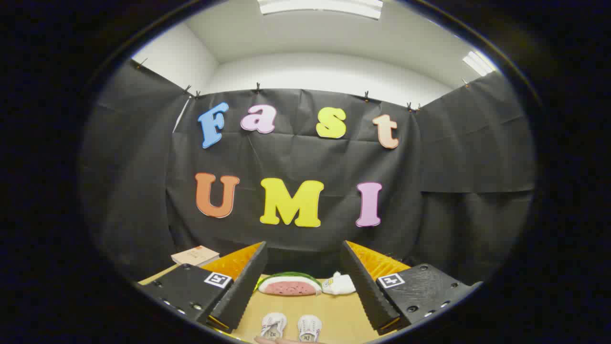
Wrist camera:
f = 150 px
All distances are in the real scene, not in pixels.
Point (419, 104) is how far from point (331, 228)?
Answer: About 58.0 inches.
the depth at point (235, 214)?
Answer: About 32.1 inches.
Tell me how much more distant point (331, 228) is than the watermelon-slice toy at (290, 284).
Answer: About 12.9 inches.
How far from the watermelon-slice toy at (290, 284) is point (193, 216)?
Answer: About 31.3 inches.
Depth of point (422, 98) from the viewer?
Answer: About 46.4 inches.
